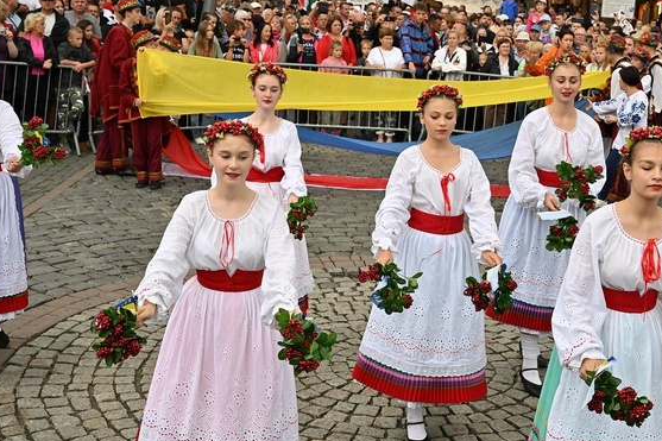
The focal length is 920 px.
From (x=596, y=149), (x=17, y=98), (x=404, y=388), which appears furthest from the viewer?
(x=17, y=98)

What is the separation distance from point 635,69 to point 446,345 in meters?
6.70

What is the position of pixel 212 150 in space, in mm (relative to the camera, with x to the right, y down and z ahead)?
(-601, -356, 4697)

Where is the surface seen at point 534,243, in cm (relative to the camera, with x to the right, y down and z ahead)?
(149, 17, 670)

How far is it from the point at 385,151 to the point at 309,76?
152cm

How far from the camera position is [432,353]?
5606mm

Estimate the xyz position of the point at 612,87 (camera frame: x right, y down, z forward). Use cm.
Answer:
(361, -170, 1163)

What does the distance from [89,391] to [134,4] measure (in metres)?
8.31

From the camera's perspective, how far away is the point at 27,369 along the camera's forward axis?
21.7 ft

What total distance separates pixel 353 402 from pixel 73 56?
375 inches

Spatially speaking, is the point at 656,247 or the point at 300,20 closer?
the point at 656,247

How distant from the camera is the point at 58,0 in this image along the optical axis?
14737mm

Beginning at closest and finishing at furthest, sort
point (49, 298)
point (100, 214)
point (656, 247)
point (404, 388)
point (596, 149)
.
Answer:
1. point (656, 247)
2. point (404, 388)
3. point (596, 149)
4. point (49, 298)
5. point (100, 214)

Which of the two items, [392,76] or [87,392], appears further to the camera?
[392,76]

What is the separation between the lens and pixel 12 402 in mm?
6091

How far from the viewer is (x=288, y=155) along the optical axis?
720cm

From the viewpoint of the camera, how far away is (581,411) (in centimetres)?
427

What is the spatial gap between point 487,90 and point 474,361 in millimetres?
7980

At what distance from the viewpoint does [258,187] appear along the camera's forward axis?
717 cm

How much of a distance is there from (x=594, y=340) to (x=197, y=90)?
29.2ft

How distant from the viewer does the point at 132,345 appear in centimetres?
425

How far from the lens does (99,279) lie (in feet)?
28.1

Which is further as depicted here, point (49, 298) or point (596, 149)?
point (49, 298)
